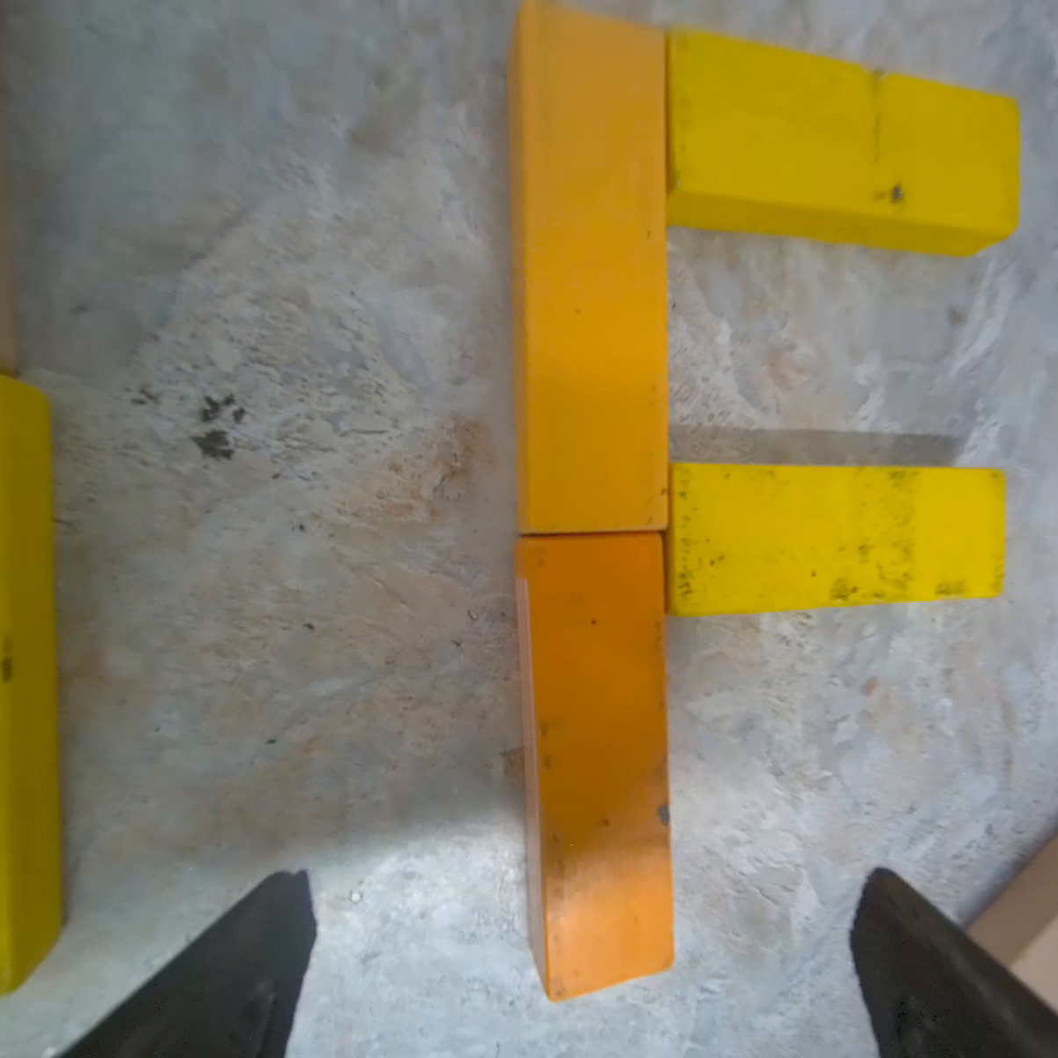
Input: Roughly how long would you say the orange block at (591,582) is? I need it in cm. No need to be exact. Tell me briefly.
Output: I'd say 8 centimetres.
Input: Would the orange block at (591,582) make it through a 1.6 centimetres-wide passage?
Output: no
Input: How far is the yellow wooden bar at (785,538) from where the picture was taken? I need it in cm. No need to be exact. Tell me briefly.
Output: I'd estimate 12 centimetres.
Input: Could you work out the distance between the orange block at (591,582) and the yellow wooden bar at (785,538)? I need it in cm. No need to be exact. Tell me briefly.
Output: Estimated: 4 centimetres.
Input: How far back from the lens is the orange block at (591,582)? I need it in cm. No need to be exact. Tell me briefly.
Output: Close to 11 centimetres.
